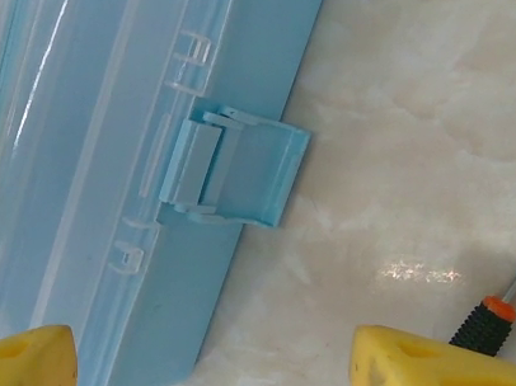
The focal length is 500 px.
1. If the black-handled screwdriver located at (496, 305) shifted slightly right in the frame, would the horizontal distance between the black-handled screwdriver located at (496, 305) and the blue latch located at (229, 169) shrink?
No.
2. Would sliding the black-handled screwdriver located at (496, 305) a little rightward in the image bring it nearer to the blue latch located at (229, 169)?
No.
